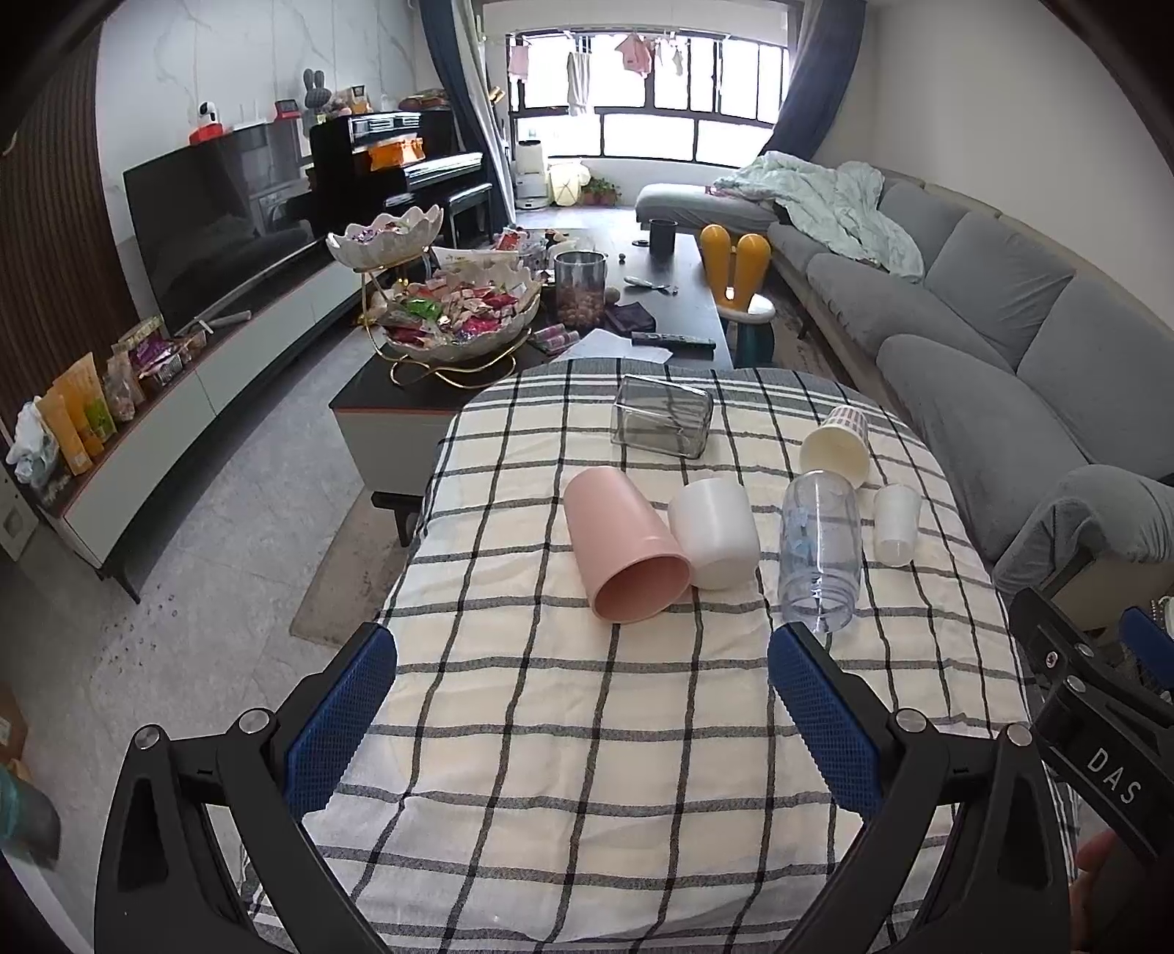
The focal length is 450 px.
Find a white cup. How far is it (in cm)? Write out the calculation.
Position in the image: (711, 518)
Endpoints: (700, 481), (730, 587)
Size in the image = sqrt((730 - 700)**2 + (587 - 481)**2) = 110 px
Actual size ~ 8.5 cm
Depth = focal length * actual size / size in the image = 450 * 8.5 / 110 = 34.8 cm
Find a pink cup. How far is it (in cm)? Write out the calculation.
Position in the image: (633, 588)
Endpoints: (601, 467), (649, 616)
Size in the image = sqrt((649 - 601)**2 + (616 - 467)**2) = 157 px
Actual size ~ 12.2 cm
Depth = focal length * actual size / size in the image = 450 * 12.2 / 157 = 35.0 cm
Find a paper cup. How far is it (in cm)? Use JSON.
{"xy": [837, 445], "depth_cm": 38.4}
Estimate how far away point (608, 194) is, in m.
3.786
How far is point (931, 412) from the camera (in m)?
0.760
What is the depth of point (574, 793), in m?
0.238
